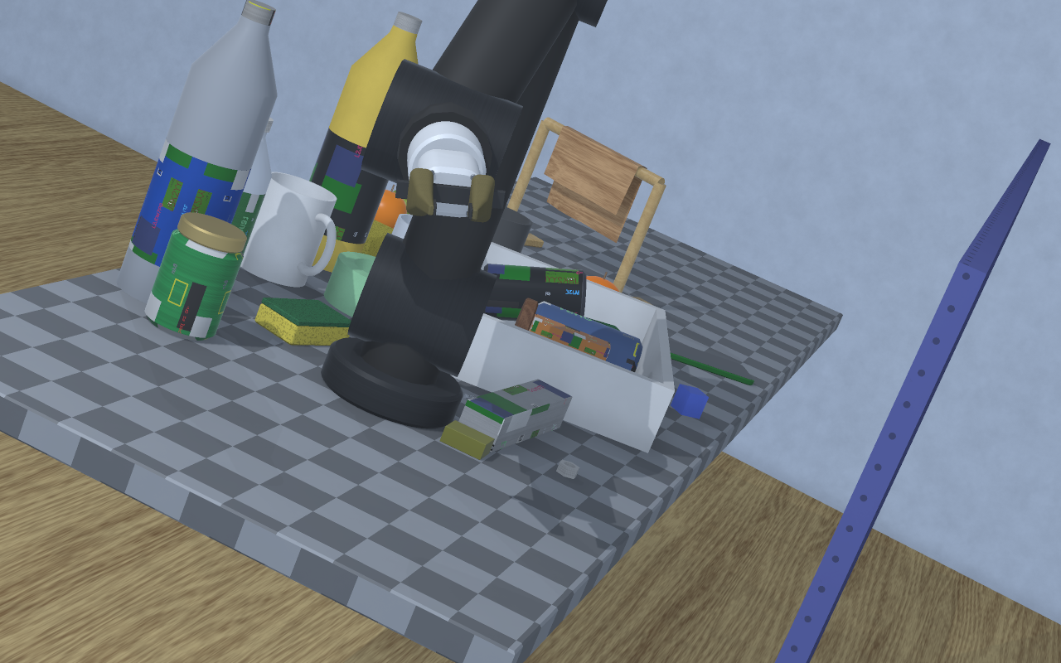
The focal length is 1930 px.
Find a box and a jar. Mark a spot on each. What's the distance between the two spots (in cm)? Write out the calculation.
Box: pixel (516, 413), depth ≈ 189.6 cm
Jar: pixel (196, 277), depth ≈ 182.2 cm
Gap in the image plane ≈ 32.9 cm
Depth gap = 189.6 - 182.2 = 7.4 cm
Total distance = √(gap in the image plane² + depth gap²) = √(32.9² + 7.4²) = 33.7 cm
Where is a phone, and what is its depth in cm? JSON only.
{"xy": [709, 363], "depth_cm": 255.6}
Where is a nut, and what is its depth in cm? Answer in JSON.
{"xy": [568, 469], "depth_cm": 189.0}
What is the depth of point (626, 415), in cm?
207.1
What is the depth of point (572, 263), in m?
2.868
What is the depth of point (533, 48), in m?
1.761
